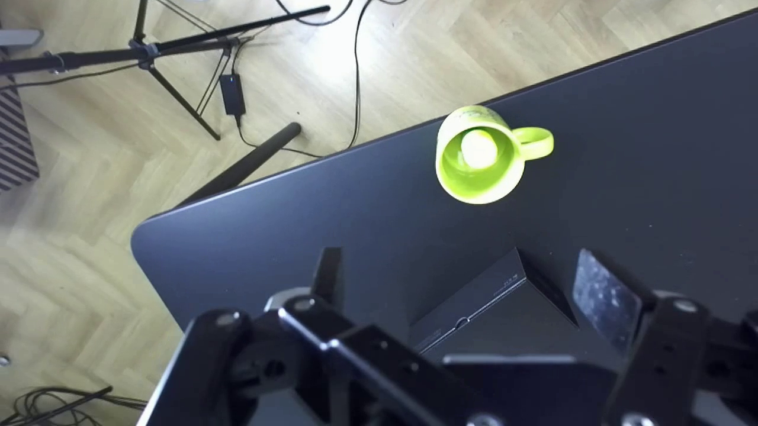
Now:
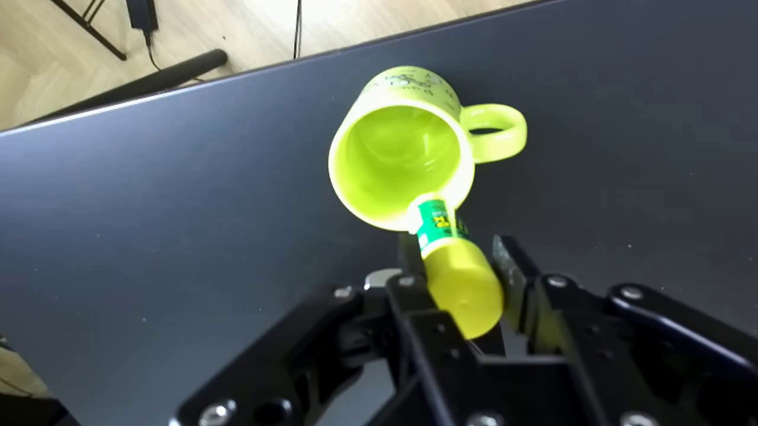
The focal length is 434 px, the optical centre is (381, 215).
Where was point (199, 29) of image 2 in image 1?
[278, 109]
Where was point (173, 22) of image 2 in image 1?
[257, 106]
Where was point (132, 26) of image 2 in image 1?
[227, 113]
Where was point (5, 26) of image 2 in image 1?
[126, 125]
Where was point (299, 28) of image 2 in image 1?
[358, 98]
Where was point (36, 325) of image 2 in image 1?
hidden
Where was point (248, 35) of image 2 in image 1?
[317, 109]
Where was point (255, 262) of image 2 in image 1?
[380, 266]
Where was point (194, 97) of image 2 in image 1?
[344, 157]
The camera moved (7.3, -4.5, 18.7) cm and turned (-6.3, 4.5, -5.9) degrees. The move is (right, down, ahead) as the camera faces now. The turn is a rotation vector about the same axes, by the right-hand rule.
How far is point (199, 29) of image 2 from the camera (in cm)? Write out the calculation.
In image 1: (278, 109)
Lens distortion: small
Corrected for the turn = (278, 109) rotated by (6.3, -4.5, 5.9) degrees = (252, 41)
Disparity in x = 252 − 199 = 53 px
Pixels from centre = 252 − 381 = -129 px
Depth = (focal length × move right − pixels from centre × move ahead) / disparity = (434 × 7.3 − (-129) × 18.7) / 53 = (3168.2 − (-2412.3)) / 53 = 5580.5 / 53 = 105.3 cm
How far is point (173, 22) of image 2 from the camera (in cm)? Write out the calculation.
In image 1: (257, 106)
Lens distortion: small
Corrected for the turn = (257, 106) rotated by (6.3, -4.5, 5.9) degrees = (229, 35)
Disparity in x = 229 − 173 = 56 px
Pixels from centre = 229 − 381 = -152 px
Depth = (focal length × move right − pixels from centre × move ahead) / disparity = (434 × 7.3 − (-152) × 18.7) / 56 = (3168.2 − (-2842.4)) / 56 = 6010.6 / 56 = 107.3 cm
